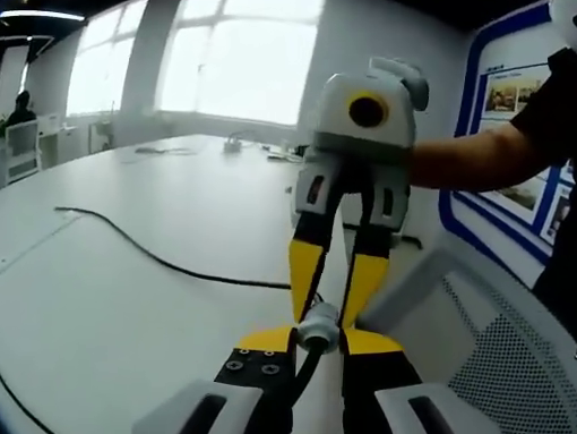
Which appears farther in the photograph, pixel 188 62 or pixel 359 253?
pixel 188 62

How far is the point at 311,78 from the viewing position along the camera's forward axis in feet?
6.957

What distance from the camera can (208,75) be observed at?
224.9cm

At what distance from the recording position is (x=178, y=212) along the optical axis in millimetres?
494

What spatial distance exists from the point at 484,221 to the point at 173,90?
3.419m

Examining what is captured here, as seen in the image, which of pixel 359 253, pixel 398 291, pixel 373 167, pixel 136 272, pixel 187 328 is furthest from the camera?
pixel 136 272

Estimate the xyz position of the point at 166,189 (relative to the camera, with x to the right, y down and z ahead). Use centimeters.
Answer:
(-34.2, -7.6, 60.9)

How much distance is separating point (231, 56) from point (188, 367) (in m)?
2.771

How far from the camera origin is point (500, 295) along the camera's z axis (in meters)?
0.142

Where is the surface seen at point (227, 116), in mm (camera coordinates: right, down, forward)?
(-679, -1088, 2397)

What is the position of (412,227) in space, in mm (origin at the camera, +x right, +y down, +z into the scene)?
(1442, 116, 2538)

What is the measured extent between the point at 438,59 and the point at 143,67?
346.5 centimetres

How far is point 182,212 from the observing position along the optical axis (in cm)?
49.8

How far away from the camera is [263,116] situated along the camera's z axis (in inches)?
92.44

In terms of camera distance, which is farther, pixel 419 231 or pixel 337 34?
pixel 419 231

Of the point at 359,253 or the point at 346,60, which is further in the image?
the point at 346,60

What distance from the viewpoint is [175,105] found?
2426 mm

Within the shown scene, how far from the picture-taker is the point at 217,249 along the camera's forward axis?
396 millimetres

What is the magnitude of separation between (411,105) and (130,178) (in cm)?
77.7

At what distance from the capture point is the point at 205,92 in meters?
2.327

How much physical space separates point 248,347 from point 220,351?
16.4 centimetres

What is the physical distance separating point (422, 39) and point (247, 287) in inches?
109.35

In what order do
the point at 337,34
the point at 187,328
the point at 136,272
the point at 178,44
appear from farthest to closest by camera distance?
1. the point at 178,44
2. the point at 337,34
3. the point at 136,272
4. the point at 187,328
